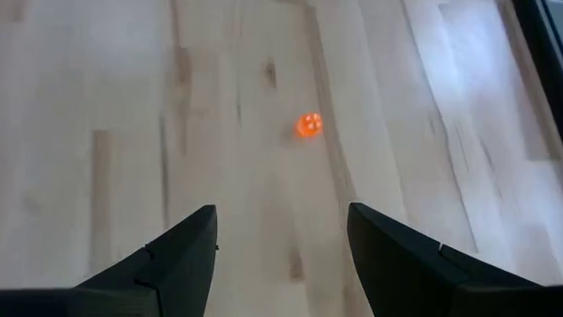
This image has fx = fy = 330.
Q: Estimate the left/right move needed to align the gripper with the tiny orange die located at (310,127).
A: Roughly 0.027 m to the right.
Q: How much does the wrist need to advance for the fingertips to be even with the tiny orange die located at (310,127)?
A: Roughly 0.145 m.
